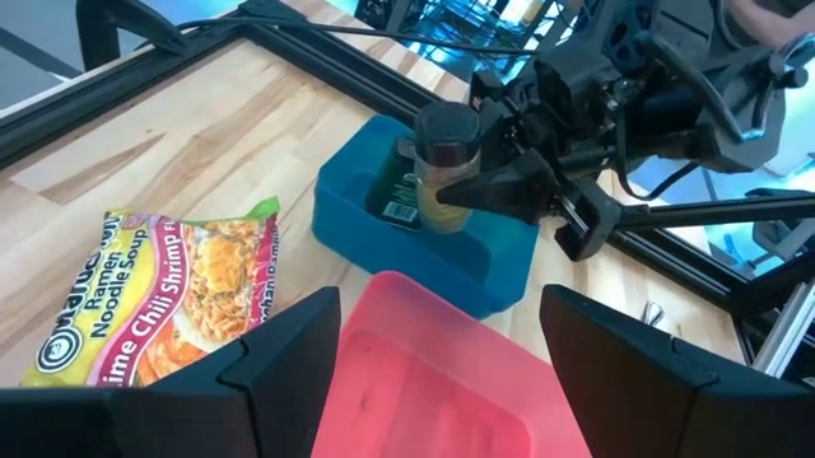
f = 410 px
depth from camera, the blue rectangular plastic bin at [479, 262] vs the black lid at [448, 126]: farther
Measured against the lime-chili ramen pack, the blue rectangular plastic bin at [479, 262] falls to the right in the image.
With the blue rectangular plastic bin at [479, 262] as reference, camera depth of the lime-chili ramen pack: closer.
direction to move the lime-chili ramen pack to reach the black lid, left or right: right
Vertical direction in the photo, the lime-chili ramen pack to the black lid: up.
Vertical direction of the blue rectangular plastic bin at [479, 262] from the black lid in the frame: down
